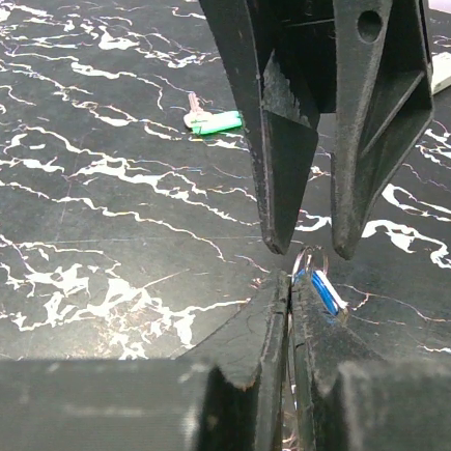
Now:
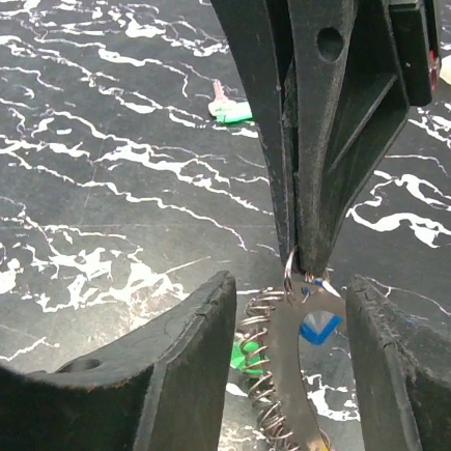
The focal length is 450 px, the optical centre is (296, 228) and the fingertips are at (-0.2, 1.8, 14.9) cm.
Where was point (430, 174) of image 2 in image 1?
[405, 181]
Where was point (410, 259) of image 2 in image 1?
[386, 265]
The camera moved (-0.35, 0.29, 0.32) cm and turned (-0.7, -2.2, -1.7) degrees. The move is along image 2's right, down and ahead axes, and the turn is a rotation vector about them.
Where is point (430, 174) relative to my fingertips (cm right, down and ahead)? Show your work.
In image 1: (405, 181)
Lens distortion: small
Corrected for the turn = (405, 181) rotated by (0.7, 2.2, 1.7) degrees = (425, 178)
Parallax in x = 425 - 430 = -5 px, too small to triangulate
Estimated depth ≈ 35.6 cm
Right of the camera = (x - centre x) * depth / focal length = (430 - 296) * 35.6 / 450 = 10.6 cm
Down from the camera = (y - centre y) * depth / focal length = (174 - 228) * 35.6 / 450 = -4.3 cm
Offset = (right, down, depth) - fingertips = (10.6, -4.3, 35.6) - (-0.2, 1.8, 14.9) = (10.8, -6.1, 20.7) cm
Would the fingertips close on that exact spot? no
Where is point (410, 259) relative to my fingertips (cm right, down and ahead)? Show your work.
In image 1: (386, 265)
Lens distortion: small
Corrected for the turn = (386, 265) rotated by (0.7, 2.2, 1.7) degrees = (403, 263)
Parallax in x = 403 - 410 = -7 px, too small to triangulate
Estimated depth ≈ 30.4 cm
Right of the camera = (x - centre x) * depth / focal length = (410 - 296) * 30.4 / 450 = 7.7 cm
Down from the camera = (y - centre y) * depth / focal length = (259 - 228) * 30.4 / 450 = 2.1 cm
Offset = (right, down, depth) - fingertips = (7.7, 2.1, 30.4) - (-0.2, 1.8, 14.9) = (7.9, 0.3, 15.5) cm
Would the fingertips close on that exact spot? no
